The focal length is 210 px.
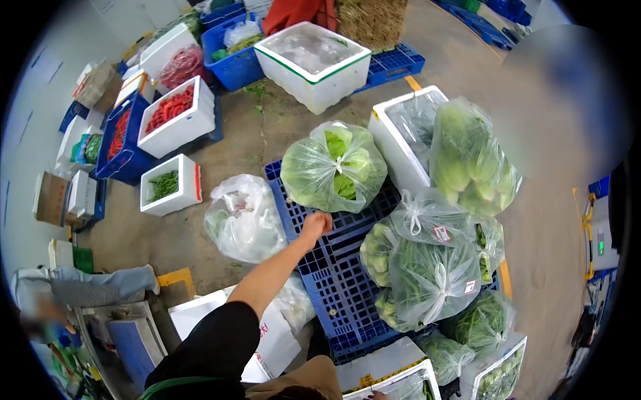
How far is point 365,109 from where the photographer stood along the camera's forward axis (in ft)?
4.34

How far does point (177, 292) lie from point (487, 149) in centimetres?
187.0

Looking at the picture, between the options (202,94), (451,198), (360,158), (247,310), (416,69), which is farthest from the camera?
(416,69)

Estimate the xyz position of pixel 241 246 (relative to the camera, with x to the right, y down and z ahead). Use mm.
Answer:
(-344, 218, 953)

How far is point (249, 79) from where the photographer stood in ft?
4.58

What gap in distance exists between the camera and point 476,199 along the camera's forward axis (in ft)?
1.71

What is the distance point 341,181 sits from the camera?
780mm

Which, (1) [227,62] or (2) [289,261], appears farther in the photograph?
(1) [227,62]

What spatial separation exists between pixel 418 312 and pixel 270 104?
155.6 centimetres

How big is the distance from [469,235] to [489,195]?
157 millimetres

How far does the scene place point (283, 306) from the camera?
2.886 ft

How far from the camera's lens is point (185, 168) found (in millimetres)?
1137

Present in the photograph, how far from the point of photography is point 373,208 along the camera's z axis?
101.9 centimetres

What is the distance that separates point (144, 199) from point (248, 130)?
949 mm

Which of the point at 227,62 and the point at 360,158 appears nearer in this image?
the point at 360,158

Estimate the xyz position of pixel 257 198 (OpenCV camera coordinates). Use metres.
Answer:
(-0.251, -0.016, 0.924)

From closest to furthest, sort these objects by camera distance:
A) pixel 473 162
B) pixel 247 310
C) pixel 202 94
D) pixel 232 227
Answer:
pixel 247 310 < pixel 473 162 < pixel 232 227 < pixel 202 94

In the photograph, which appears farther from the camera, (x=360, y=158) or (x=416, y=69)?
(x=416, y=69)

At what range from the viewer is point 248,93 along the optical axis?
57.70 inches

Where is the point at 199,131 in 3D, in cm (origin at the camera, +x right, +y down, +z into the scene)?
(-72.4, -46.0, 112.8)

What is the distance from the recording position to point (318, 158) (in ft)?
2.56

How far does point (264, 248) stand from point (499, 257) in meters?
1.24

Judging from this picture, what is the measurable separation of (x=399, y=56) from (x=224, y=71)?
1439 millimetres
